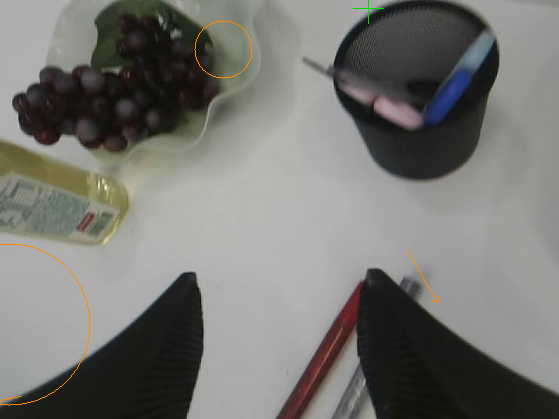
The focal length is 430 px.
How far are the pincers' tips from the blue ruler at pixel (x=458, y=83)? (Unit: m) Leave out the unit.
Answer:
0.151
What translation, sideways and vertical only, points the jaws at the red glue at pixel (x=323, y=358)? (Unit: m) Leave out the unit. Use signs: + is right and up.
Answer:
[0.032, -0.144]
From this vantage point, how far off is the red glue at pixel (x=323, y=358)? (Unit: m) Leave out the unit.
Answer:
0.284
